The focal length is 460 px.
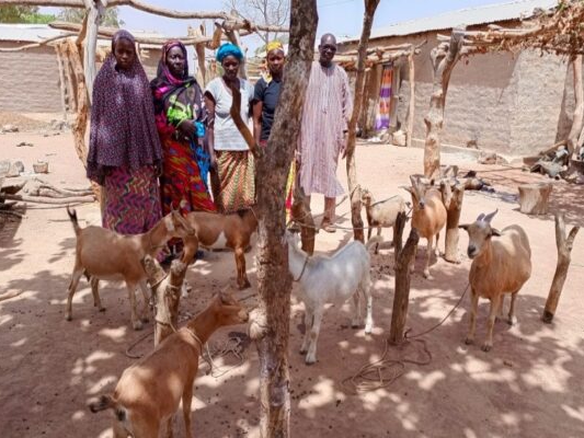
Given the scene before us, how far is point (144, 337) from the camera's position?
4.13 meters

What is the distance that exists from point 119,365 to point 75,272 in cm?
111

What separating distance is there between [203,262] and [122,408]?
3.77 meters

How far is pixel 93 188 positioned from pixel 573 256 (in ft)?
25.1

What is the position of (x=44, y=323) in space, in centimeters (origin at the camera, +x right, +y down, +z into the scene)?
(-233, 99, 436)

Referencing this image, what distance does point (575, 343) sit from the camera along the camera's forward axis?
4198 millimetres

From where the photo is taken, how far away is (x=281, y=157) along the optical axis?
2135mm

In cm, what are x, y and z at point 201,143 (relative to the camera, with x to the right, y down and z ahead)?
(-104, -86, 524)

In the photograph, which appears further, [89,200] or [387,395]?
[89,200]

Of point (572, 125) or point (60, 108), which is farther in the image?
point (60, 108)

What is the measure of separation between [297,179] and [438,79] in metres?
3.83

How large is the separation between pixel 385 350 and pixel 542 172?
10886 mm

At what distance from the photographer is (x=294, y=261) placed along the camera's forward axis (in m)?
3.69

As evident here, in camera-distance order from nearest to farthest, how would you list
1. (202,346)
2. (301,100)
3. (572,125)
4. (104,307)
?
(301,100) → (202,346) → (104,307) → (572,125)

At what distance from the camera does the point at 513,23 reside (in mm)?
13222

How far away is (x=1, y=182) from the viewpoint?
7.48m

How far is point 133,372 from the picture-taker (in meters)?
2.44

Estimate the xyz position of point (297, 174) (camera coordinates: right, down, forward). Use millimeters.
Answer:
(69, -544, 5579)

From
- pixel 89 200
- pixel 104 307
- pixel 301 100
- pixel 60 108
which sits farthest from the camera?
pixel 60 108

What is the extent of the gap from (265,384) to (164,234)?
7.04ft

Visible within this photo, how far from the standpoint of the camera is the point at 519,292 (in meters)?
5.28

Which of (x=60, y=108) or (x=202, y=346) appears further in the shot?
(x=60, y=108)

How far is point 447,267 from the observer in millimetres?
6018
